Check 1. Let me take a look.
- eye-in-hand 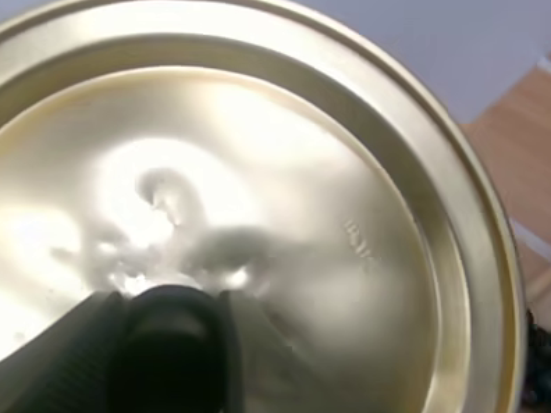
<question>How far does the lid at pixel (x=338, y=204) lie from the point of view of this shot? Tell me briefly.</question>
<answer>Somewhere near 0.159 m.</answer>
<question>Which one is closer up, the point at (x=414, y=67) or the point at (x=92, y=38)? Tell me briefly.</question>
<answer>The point at (x=92, y=38) is closer to the camera.</answer>
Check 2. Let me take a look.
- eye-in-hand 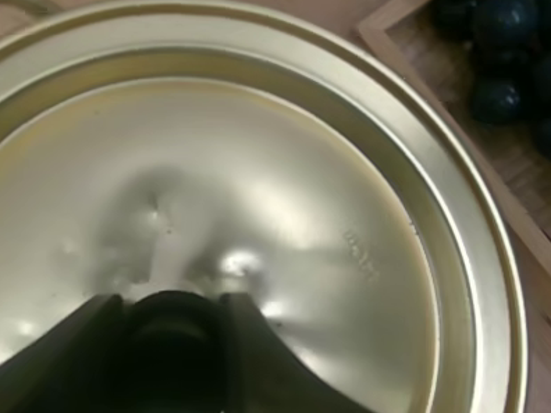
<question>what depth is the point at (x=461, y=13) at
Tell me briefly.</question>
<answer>Approximately 0.198 m.</answer>
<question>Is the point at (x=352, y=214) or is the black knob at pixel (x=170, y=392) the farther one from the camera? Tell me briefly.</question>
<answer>That's the point at (x=352, y=214).</answer>
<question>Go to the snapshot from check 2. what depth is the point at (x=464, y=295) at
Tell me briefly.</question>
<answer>It's about 0.147 m away.</answer>
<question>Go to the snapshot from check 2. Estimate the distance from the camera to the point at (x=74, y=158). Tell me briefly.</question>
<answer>0.141 m from the camera.</answer>
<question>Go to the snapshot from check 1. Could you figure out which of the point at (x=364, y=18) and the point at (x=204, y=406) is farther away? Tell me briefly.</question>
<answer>Farther: the point at (x=364, y=18)</answer>
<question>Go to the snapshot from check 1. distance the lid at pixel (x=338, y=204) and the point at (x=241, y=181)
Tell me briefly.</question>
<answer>The distance is about 0.029 m.</answer>
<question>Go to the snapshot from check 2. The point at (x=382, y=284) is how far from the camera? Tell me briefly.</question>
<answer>The point at (x=382, y=284) sits about 0.148 m away.</answer>
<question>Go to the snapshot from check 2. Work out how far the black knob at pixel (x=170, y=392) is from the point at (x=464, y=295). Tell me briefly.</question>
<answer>Close to 0.082 m.</answer>
